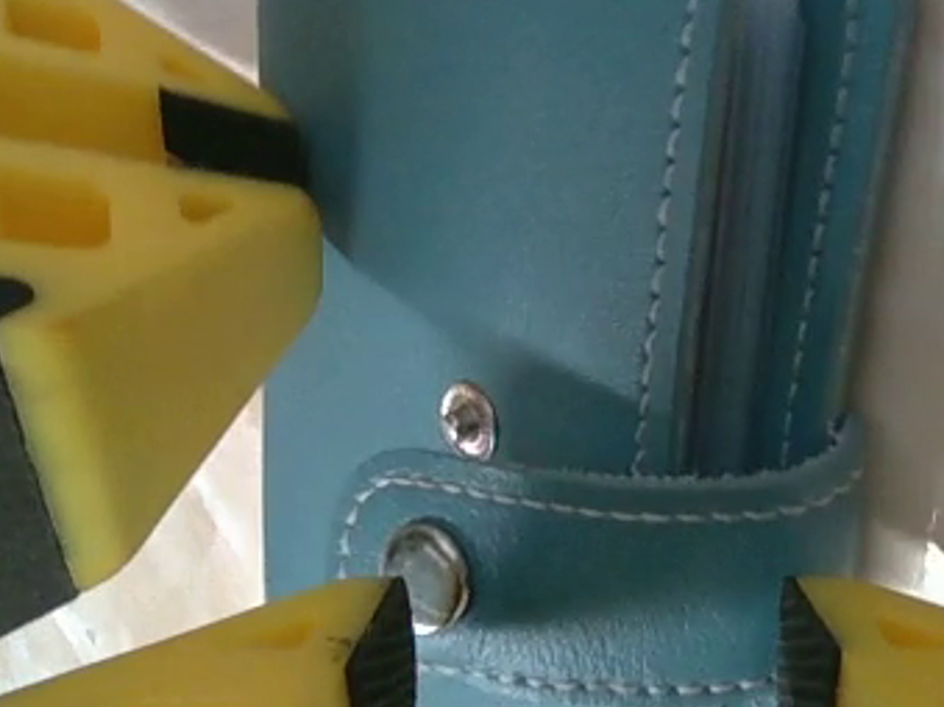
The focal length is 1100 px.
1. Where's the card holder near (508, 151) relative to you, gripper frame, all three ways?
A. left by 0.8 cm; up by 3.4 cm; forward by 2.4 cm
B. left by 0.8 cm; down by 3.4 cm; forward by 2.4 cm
A
